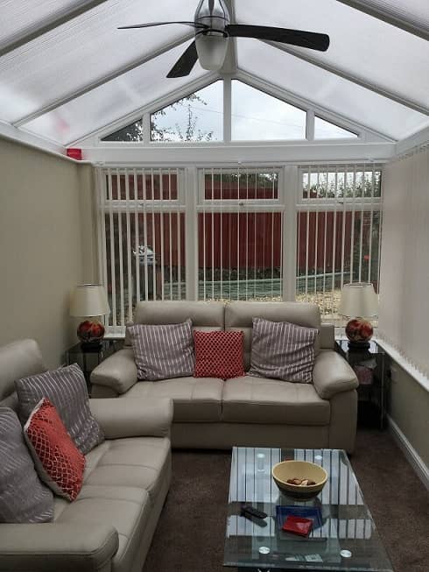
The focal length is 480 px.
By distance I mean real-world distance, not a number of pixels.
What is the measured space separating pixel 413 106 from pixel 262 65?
1.43 metres

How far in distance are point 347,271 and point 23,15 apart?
11.3 feet

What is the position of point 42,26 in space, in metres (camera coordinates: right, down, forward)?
(-0.93, -1.40, 2.60)

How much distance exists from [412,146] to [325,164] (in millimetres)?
894

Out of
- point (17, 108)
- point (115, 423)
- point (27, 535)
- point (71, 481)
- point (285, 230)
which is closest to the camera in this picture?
point (27, 535)

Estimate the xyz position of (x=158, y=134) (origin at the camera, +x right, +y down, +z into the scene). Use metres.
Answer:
(-0.55, -1.51, 4.81)

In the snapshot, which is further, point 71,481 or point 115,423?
point 115,423

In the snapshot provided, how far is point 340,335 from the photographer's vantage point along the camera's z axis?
4.77 m

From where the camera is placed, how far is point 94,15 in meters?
2.79

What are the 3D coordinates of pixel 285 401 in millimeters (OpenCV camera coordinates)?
(517, 837, 3500)

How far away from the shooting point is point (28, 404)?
2.40m

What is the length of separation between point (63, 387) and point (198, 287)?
2.45 m

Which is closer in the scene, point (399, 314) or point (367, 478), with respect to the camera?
point (367, 478)

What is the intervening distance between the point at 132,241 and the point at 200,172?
38.0 inches

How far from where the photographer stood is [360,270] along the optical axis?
15.5 feet

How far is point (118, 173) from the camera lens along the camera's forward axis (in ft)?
15.8

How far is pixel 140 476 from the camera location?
2408mm

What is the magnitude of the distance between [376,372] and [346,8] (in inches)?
107

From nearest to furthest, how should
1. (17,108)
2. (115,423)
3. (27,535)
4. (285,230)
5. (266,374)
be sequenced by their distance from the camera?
(27,535)
(115,423)
(17,108)
(266,374)
(285,230)

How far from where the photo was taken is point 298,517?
2.18m

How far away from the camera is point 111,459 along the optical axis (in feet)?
8.48

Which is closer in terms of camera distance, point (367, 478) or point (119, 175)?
point (367, 478)

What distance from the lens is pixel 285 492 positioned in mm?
2273
